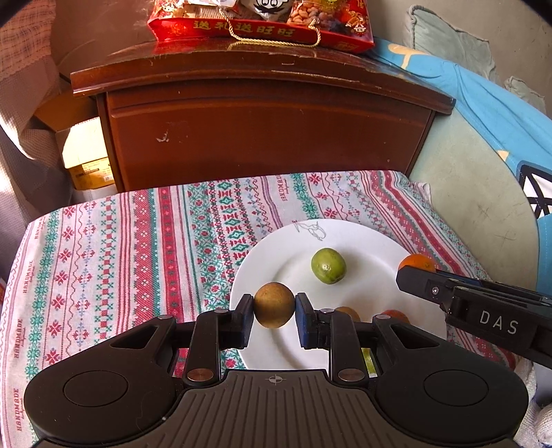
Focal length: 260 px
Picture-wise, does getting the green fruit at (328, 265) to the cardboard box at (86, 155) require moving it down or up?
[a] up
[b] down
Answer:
a
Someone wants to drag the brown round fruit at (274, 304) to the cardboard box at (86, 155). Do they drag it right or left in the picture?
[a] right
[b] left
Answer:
b
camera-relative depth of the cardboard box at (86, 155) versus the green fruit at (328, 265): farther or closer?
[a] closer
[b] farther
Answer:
b
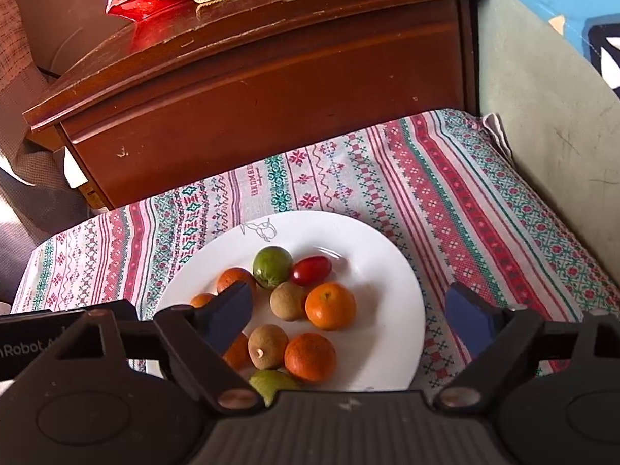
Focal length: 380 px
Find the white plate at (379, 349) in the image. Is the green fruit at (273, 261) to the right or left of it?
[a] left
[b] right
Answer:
a
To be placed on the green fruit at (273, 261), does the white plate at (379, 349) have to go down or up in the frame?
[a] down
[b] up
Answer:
b
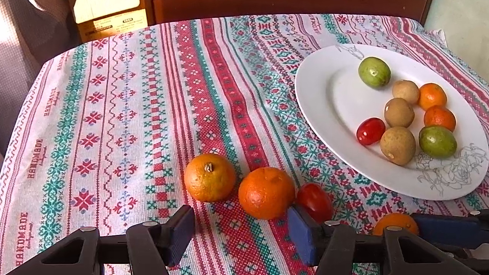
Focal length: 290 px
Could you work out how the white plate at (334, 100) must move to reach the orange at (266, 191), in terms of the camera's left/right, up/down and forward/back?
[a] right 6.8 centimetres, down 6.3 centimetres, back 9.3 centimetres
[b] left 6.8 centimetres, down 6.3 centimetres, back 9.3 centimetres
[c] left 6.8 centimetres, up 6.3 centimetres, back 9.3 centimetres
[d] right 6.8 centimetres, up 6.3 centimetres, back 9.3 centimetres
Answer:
b
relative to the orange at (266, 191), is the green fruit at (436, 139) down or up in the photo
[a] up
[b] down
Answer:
a
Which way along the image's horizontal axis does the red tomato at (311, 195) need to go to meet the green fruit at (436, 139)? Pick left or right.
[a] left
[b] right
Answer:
b
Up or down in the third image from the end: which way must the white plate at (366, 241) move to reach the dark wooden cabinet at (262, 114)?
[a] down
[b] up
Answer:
b
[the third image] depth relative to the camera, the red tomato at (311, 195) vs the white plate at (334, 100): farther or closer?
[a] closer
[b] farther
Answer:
a
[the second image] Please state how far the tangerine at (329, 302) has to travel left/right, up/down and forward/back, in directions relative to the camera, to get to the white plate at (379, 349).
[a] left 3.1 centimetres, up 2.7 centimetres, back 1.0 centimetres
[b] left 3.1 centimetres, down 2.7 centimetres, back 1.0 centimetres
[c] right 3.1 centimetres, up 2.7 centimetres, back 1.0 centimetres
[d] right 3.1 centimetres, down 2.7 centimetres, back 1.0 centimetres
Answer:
d
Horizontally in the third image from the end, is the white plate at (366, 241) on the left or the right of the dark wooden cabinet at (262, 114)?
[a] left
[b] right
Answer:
b
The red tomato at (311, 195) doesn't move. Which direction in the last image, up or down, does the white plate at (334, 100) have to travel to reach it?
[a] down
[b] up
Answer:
a
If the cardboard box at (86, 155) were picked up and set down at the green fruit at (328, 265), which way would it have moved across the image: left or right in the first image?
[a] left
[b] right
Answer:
b
